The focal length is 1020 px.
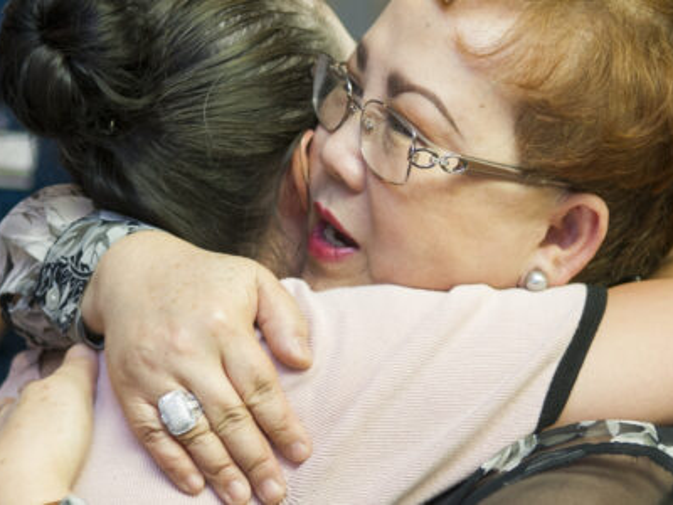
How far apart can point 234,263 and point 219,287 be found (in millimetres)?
50

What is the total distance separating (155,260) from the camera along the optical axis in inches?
50.9

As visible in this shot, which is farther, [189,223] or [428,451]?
[189,223]

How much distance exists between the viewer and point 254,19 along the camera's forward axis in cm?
143

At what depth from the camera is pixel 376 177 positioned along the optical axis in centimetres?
137

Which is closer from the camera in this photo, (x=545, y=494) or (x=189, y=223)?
(x=545, y=494)

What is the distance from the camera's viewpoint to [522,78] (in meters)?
1.26

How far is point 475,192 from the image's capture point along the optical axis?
4.38ft

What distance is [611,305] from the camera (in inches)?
48.9

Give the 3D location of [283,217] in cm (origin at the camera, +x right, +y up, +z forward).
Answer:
(-8, 5, 152)

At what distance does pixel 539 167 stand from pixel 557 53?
0.49ft

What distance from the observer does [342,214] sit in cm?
141

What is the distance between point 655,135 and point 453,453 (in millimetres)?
488

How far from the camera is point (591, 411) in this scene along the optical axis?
1.19 metres

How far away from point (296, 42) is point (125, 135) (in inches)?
11.0

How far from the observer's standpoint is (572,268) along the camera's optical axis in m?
1.39

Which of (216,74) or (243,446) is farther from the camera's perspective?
(216,74)

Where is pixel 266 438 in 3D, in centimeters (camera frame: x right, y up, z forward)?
(-8, -22, 119)

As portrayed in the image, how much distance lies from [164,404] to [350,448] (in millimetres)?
220

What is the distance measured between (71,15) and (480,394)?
0.76 meters

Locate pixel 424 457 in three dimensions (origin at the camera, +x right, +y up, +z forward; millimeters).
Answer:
(98, -228, 1141)
